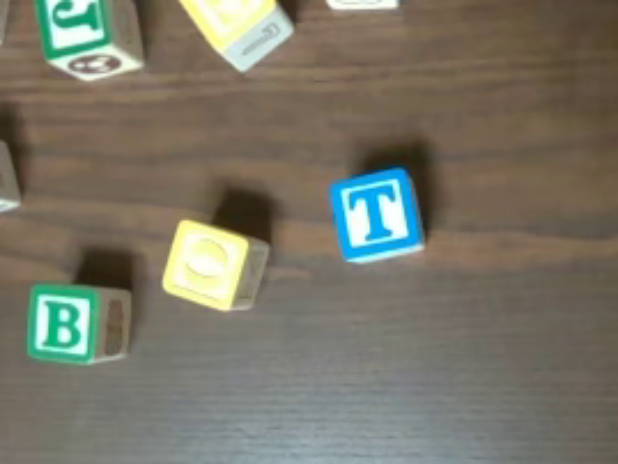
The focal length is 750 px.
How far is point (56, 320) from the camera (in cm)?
30.4
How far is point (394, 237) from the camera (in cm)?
28.2
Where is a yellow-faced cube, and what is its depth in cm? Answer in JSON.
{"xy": [217, 258], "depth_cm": 29.4}
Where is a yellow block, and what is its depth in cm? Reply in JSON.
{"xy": [228, 1], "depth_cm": 28.8}
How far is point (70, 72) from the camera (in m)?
0.32
